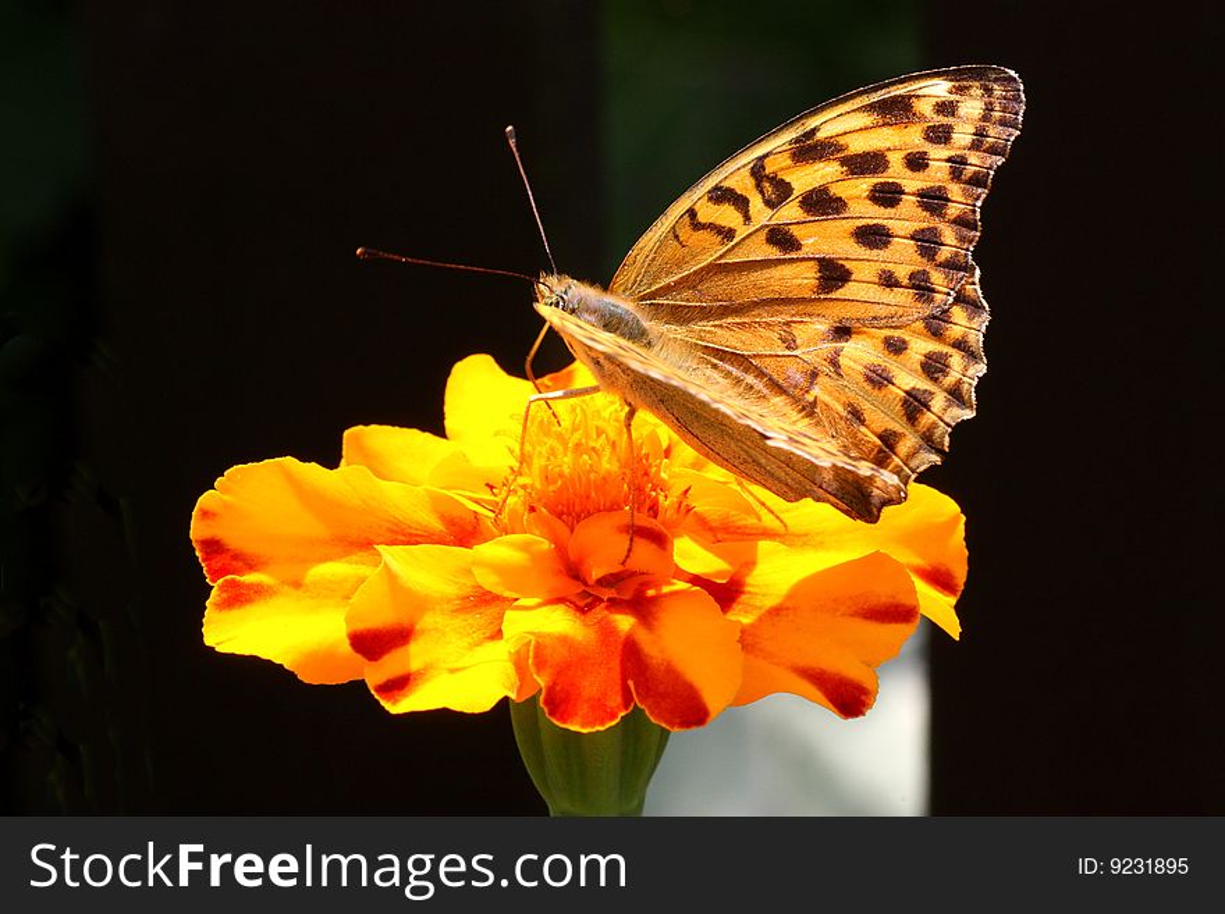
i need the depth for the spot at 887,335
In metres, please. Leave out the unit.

0.163

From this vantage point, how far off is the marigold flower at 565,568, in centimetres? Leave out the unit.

14.5

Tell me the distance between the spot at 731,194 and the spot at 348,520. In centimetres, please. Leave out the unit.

4.3

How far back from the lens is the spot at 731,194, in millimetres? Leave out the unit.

166

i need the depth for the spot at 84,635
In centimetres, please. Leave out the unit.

16.7

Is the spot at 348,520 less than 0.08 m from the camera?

no

